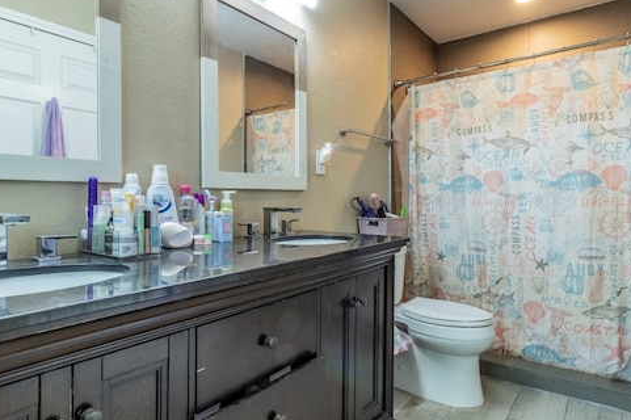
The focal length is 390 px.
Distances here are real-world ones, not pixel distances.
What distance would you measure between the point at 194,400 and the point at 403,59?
2.50 m

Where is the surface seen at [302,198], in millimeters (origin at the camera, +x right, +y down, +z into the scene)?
(-61, -53, 1843)

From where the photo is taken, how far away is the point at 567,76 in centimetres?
200

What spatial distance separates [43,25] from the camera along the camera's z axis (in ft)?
3.37

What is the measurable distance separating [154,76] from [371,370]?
4.05ft

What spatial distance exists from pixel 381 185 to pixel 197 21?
4.81 ft

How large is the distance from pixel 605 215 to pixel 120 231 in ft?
7.06

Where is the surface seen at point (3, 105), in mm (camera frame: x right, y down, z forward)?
(-752, -252, 956)

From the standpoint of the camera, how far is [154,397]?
0.71 meters

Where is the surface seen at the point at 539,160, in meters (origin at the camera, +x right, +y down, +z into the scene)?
(1.22, -0.27, 2.08)

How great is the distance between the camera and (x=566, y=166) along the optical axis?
2013 mm

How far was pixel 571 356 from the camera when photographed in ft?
6.67

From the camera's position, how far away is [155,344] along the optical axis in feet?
2.32

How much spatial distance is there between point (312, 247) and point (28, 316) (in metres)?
0.83

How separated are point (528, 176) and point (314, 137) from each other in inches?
47.3

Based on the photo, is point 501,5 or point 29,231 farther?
point 501,5

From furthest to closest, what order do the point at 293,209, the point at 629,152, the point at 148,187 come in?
the point at 629,152, the point at 293,209, the point at 148,187

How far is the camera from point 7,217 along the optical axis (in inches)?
33.6

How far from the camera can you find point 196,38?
1381 mm

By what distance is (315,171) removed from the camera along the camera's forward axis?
192 centimetres

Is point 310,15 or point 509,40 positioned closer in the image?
point 310,15

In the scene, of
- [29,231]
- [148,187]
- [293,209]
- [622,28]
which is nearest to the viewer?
[29,231]
